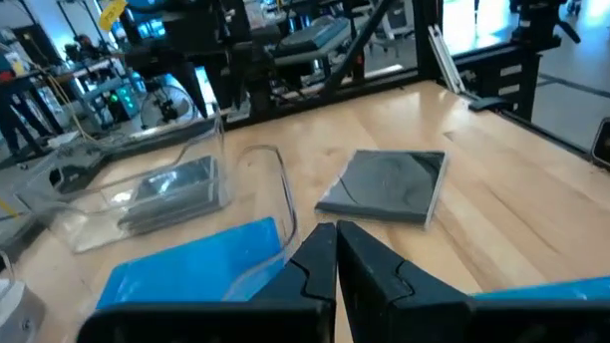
- From the camera, how far is the surface at <316, 281>?
a: 0.04 m b: 0.02 m c: 0.01 m d: 0.06 m
- d: 0.06 m
- need distance the surface at <316, 281> to the surface at <250, 279>
a: 0.45 m b: 0.23 m c: 0.89 m
- b: 0.23 m
- Could you check which is nearer to the camera, the surface at <31, 96> or the surface at <262, 138>?
a: the surface at <31, 96> b: the surface at <262, 138>
- b: the surface at <262, 138>
